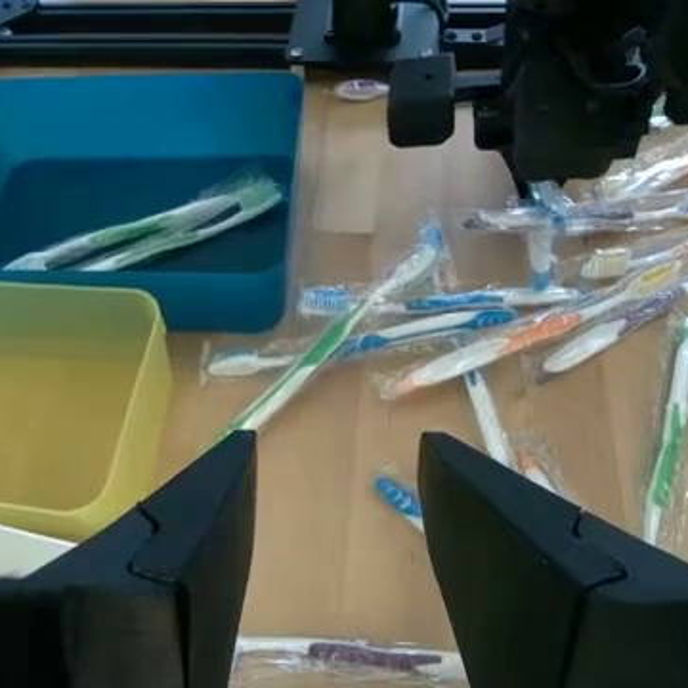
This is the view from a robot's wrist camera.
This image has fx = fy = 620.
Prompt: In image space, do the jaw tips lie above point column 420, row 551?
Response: Yes.

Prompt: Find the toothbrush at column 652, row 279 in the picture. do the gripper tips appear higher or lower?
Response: The gripper tips are lower in the picture.

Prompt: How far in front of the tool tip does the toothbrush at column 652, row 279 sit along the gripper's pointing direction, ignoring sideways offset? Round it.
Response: That'd be 28 centimeters.

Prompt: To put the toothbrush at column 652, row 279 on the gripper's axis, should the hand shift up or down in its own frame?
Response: It's down in the gripper's frame.

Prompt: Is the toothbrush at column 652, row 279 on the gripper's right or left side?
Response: Confirmed: right.

